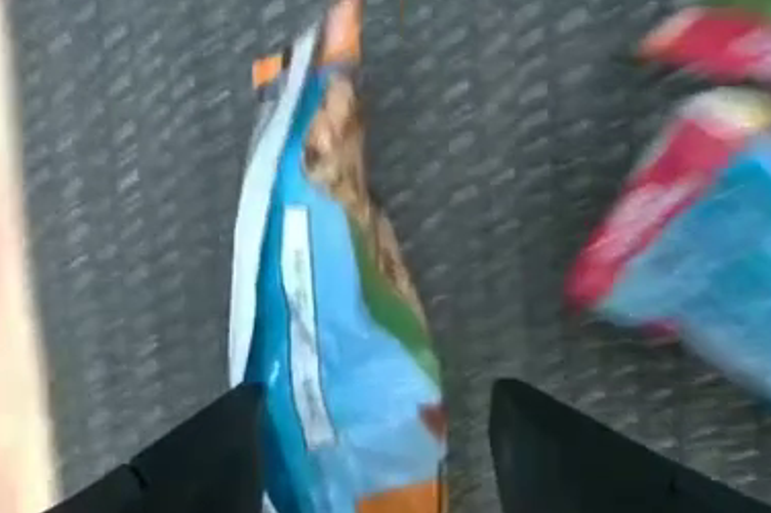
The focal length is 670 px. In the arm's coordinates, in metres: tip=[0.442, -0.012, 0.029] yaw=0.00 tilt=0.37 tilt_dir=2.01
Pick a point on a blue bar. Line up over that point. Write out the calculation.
Blue bar: at (339, 353)
Spot straight below the gripper: (384, 413)
Gap right in the image ≈ -0.007 m
Gap up in the image ≈ 0.011 m
Image right, in the arm's axes = (cos(yaw), sin(yaw)) = (cos(0.00), sin(0.00)) = (1.000, 0.000)
Image up, in the arm's axes = (-sin(yaw), cos(yaw)) = (0.000, 1.000)
Move = gap right × image right + gap up × image up = -0.007 × (1.000, 0.000) + 0.011 × (0.000, 1.000) = (-0.007, 0.011) m
Target = tip + move = (0.442, -0.012) + (-0.007, 0.011) = (0.435, -0.001) m
Length of the move = √((-0.007)² + 0.011²) = 0.013 m
Lined up before moving (within 0.02 m)? 0.013 < 0.02, so yes
